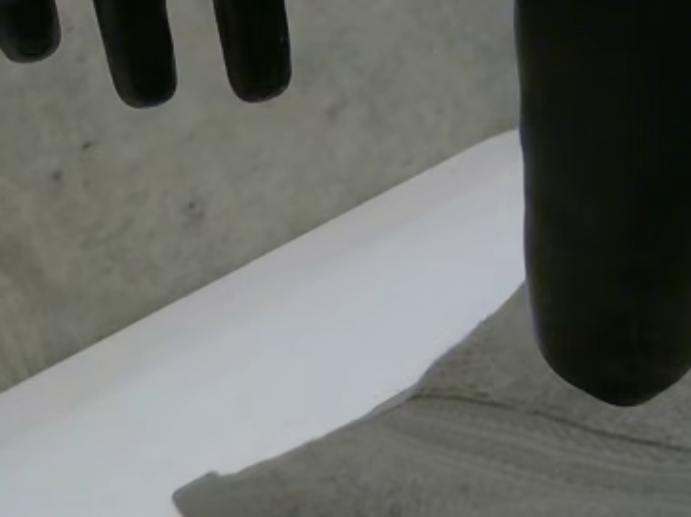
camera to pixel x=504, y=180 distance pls 30.6 inches.
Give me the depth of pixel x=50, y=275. 25.1 inches.
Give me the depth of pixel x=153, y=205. 27.6 inches.
